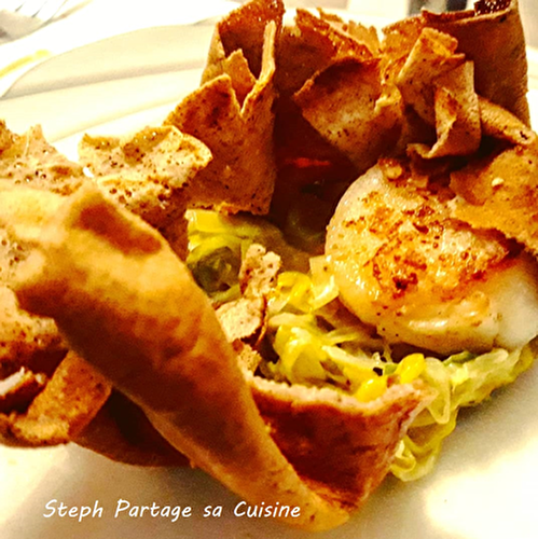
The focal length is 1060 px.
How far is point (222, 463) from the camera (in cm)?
23.7
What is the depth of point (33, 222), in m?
0.20
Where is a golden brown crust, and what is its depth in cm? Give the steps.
Pixel: (163, 350)
Endpoints: (56, 218), (318, 528)
Apparent size = √((318 - 56)² + (528 - 218)²) = 406 px
Actual size ≈ 8.0 cm
Distance = focal length · actual size / apparent size = 1060 · 8.0 / 406 = 20.9 cm
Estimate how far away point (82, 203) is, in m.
0.20
